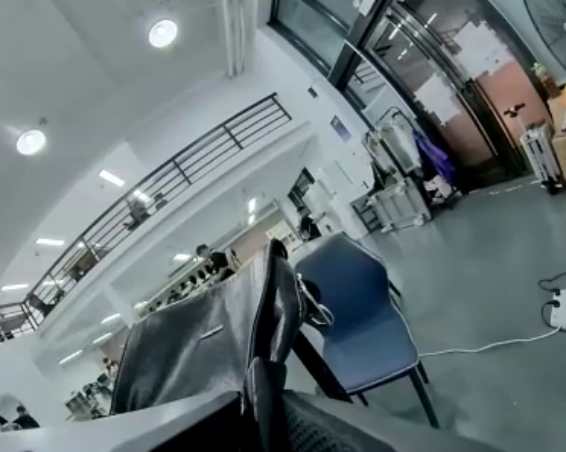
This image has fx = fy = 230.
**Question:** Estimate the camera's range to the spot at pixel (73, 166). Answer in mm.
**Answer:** 4064 mm

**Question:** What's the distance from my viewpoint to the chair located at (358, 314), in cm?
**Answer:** 95.3 cm

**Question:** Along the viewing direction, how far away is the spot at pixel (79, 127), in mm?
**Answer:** 3925 mm

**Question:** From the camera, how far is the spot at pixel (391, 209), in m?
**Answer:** 3.482 m

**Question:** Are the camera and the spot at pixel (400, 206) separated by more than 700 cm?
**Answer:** no

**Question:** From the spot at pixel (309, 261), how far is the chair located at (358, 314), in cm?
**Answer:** 32.7 cm

